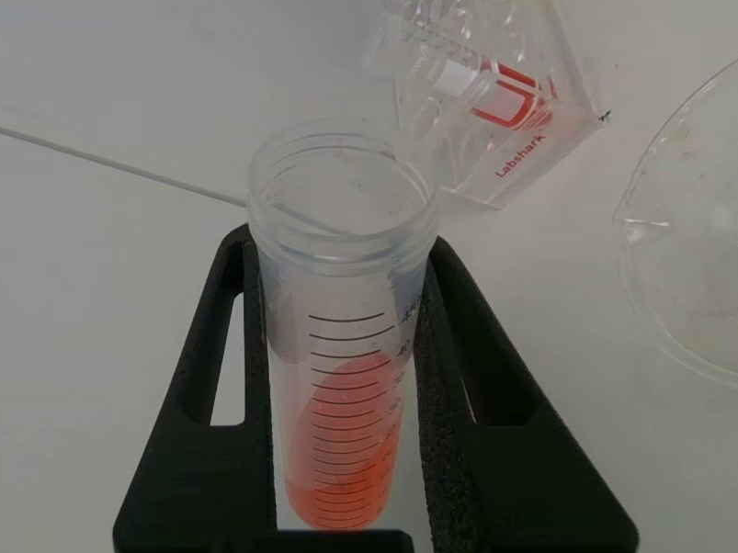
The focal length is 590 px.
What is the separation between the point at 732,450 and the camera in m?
0.245

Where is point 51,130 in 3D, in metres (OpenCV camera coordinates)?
(-0.198, -0.091, 0.344)

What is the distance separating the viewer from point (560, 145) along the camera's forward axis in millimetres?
340

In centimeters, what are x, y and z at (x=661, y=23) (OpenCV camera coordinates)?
(14.0, -12.3, 30.7)

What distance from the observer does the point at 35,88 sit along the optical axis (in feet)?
1.149

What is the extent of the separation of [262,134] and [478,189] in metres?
0.169

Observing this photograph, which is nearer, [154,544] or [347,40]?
[154,544]

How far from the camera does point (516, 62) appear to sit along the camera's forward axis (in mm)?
335

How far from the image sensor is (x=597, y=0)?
0.348 m

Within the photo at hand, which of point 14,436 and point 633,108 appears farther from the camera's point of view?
point 633,108

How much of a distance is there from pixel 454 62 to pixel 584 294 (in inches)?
5.40

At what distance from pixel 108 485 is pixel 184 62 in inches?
11.97

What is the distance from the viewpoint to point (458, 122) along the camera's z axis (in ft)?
1.087

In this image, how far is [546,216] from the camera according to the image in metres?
0.358

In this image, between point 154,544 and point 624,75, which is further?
point 624,75

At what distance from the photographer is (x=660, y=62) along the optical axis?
0.302 meters

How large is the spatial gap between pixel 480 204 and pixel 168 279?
210 millimetres

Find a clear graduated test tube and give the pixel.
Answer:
[345,344]
